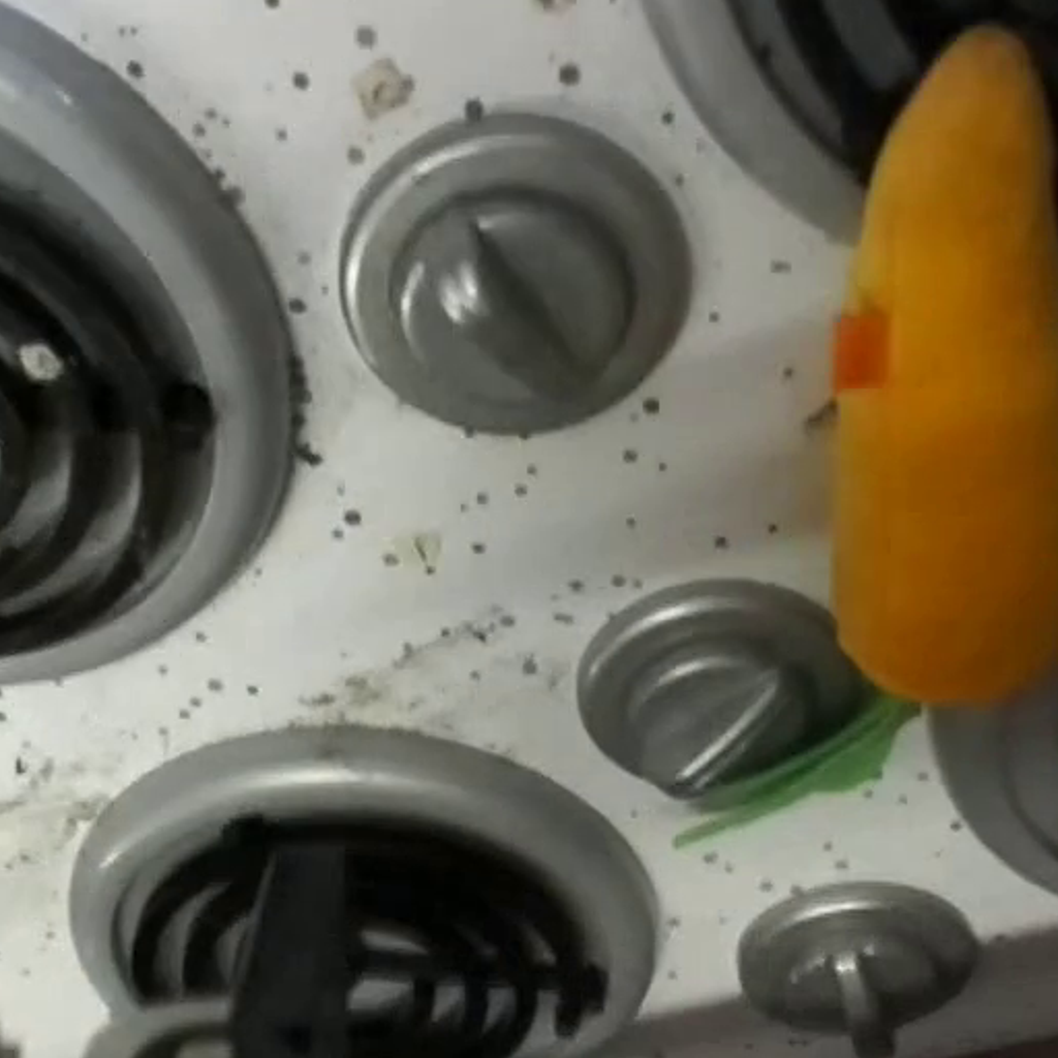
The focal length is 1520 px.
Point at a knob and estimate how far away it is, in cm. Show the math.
Position in the image: (515, 234)
Edges: (344, 262), (689, 285)
Span in the image = √((689 − 344)² + (285 − 262)²) = 346 px
True span ≈ 5.3 cm
Depth = focal length × true span / span in the image = 1520 × 5.3 / 346 = 23.3 cm
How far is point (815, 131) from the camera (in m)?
0.212
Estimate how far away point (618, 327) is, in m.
0.238
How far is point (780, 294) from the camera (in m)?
0.237
